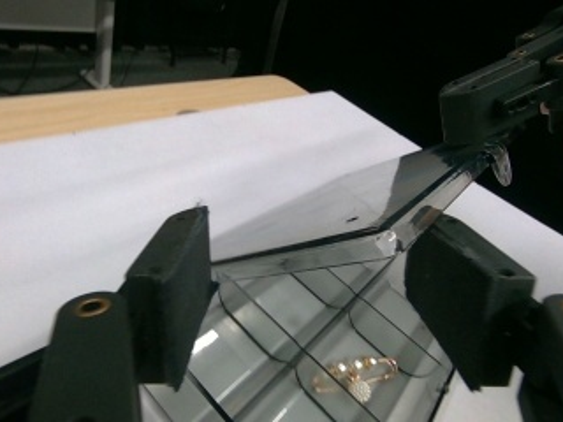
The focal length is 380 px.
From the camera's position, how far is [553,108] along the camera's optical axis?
163 millimetres

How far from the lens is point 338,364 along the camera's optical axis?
0.219m

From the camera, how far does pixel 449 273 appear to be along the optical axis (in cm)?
8.1

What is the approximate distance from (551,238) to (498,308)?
1.536 ft

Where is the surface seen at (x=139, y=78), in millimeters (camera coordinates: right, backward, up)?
(-690, -1843, 647)

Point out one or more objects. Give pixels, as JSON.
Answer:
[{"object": "gold ring", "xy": [358, 375]}]

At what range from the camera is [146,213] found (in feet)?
0.863

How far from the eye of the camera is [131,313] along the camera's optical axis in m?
0.071

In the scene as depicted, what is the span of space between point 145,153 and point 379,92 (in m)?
1.002

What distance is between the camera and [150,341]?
7.1 centimetres

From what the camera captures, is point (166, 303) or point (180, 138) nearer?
point (166, 303)

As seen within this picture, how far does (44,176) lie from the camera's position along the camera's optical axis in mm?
256

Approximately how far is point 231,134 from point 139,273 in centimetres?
32.7

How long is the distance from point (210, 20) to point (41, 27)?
3.529 ft

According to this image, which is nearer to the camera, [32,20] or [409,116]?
[409,116]

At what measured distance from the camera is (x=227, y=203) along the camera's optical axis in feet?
0.986

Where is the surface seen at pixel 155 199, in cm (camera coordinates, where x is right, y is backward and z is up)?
(-9.1, -27.6, 0.8)

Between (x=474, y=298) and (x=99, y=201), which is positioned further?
(x=99, y=201)
